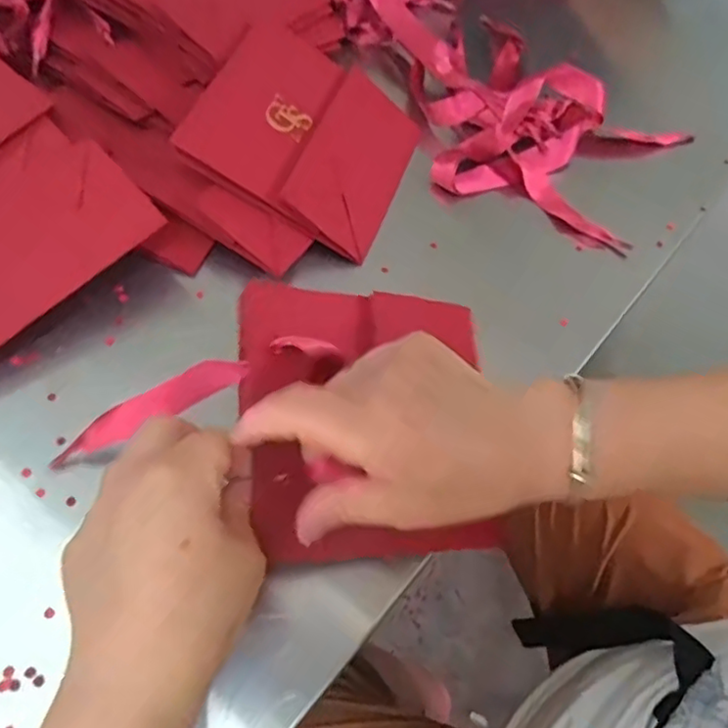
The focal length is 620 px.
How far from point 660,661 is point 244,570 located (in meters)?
0.25

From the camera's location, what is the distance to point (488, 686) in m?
1.02

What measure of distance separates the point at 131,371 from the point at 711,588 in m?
0.43

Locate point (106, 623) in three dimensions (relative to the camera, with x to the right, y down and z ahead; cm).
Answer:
(-9.0, 9.0, 21.6)

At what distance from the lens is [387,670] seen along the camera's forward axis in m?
0.71

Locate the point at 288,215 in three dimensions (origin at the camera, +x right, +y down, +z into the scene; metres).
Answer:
(-0.048, -0.094, 0.395)

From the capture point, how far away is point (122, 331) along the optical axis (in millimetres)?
377

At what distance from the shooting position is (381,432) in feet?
0.79

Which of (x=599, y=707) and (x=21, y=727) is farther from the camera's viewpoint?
(x=599, y=707)

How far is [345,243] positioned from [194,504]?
22.2cm

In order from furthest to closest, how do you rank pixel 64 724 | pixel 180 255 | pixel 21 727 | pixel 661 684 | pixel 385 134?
pixel 385 134, pixel 180 255, pixel 661 684, pixel 21 727, pixel 64 724

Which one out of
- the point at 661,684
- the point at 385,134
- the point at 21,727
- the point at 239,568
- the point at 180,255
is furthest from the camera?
the point at 385,134

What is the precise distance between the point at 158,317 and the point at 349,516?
7.47 inches

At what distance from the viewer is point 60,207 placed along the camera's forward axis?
357mm

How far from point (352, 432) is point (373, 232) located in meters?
0.21

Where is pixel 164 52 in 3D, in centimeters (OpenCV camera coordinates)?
(-13.9, -21.8, 43.4)

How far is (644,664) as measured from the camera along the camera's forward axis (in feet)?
1.16

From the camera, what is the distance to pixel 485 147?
460 millimetres

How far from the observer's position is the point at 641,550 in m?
0.48

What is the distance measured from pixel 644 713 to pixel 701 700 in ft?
0.16

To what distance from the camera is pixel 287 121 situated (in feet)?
1.38

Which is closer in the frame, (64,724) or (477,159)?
(64,724)

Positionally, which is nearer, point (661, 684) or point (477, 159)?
point (661, 684)
